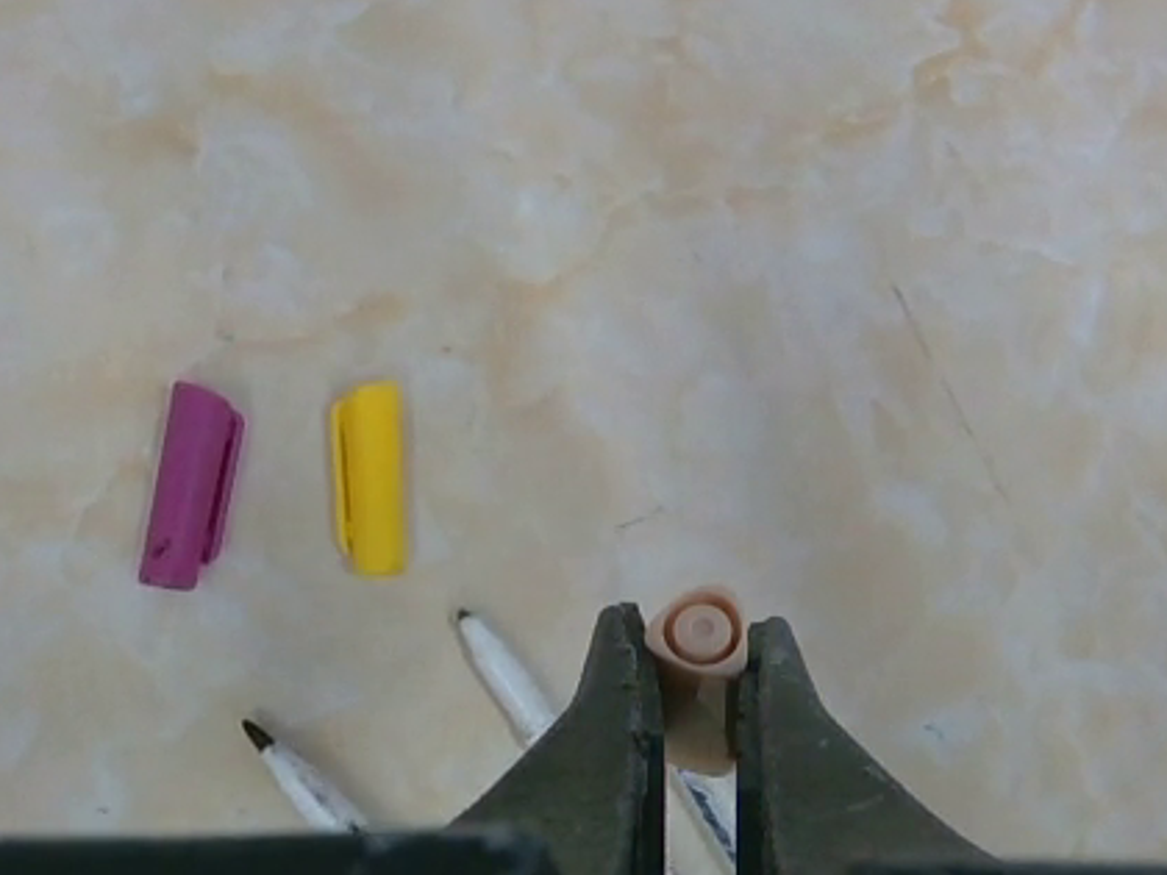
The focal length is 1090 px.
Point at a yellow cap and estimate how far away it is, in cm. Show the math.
Position in the image: (368, 418)
Edge pixels: (365, 385), (371, 574)
Size in the image = sqrt((371 - 365)**2 + (574 - 385)**2) = 189 px
True size ~ 4.1 cm
Depth = focal length * true size / size in the image = 1090 * 4.1 / 189 = 23.6 cm
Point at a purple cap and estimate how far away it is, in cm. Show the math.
Position in the image: (201, 445)
Edge pixels: (176, 587), (210, 392)
Size in the image = sqrt((210 - 176)**2 + (587 - 392)**2) = 198 px
True size ~ 4.0 cm
Depth = focal length * true size / size in the image = 1090 * 4.0 / 198 = 22.0 cm
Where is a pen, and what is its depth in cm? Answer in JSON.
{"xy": [307, 787], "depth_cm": 22.1}
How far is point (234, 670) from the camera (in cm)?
22.6
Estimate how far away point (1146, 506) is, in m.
0.315
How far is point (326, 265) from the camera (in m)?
0.245
